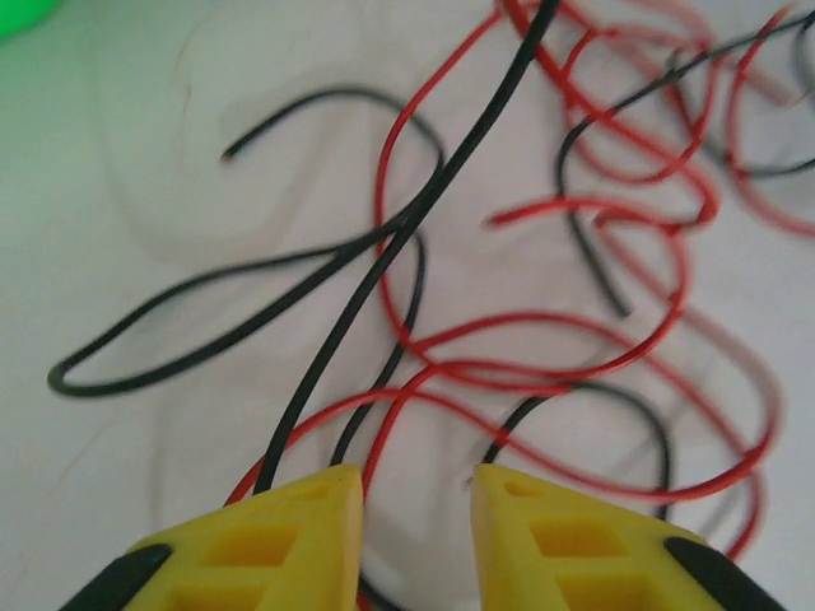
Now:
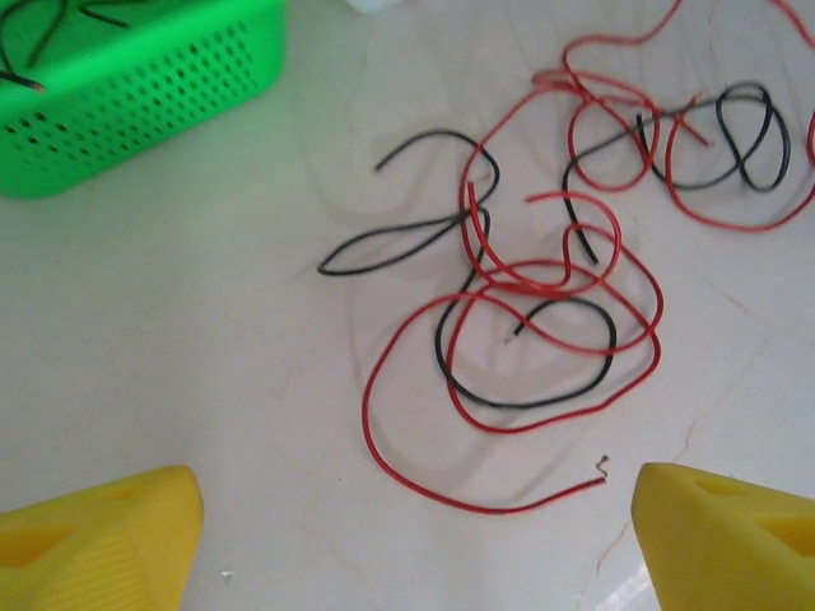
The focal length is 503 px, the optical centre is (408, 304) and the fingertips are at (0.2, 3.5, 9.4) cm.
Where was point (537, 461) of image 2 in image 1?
out of view
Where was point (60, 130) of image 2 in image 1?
out of view
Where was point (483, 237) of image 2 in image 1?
[416, 277]
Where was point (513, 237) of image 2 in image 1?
[471, 274]
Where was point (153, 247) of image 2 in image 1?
out of view
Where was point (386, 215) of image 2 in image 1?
[241, 241]
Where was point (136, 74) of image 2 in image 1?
out of view
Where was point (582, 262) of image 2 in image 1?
[601, 315]
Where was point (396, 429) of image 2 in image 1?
out of view
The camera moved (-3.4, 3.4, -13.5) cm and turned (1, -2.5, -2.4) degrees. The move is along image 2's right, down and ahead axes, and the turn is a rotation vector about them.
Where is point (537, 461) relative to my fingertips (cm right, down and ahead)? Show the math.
In image 1: out of view, so can't triangulate
Depth ≈ 25.6 cm
Right of the camera = (x − centre x) × depth / focal length = (537 − 408) × 25.6 / 503 = 6.6 cm
Down from the camera = (y − centre y) × depth / focal length = (461 − 304) × 25.6 / 503 = 8.0 cm
Offset = (right, down, depth) − fingertips = (6.6, 8.0, 25.6) − (0.2, 3.5, 9.4) = (6.4, 4.5, 16.2) cm
Between the fingers? no
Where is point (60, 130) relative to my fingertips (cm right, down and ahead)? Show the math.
In image 1: out of view, so can't triangulate
Depth ≈ 25.0 cm
Right of the camera ≈ -17.5 cm
Down from the camera ≈ -8.8 cm
Offset = (right, down, depth) − fingertips = (-17.5, -8.8, 25.0) − (0.2, 3.5, 9.4) = (-17.7, -12.3, 15.6) cm
Between the fingers? no
